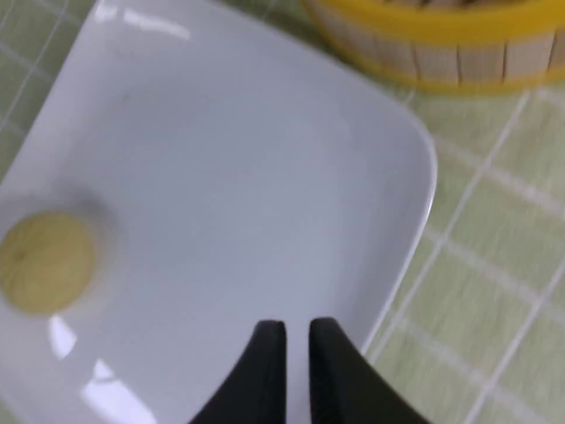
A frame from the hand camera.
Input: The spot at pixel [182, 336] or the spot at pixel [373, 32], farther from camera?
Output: spot at pixel [182, 336]
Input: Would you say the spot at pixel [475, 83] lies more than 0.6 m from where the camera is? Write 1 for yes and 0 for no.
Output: 0
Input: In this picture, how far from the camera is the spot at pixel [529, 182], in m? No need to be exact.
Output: 0.25
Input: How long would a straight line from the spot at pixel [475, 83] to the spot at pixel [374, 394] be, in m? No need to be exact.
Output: 0.21
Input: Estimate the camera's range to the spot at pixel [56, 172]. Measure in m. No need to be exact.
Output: 0.35
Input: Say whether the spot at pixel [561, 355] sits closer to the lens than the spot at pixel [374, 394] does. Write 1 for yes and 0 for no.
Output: 0
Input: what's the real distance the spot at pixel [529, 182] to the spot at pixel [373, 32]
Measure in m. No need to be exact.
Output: 0.10
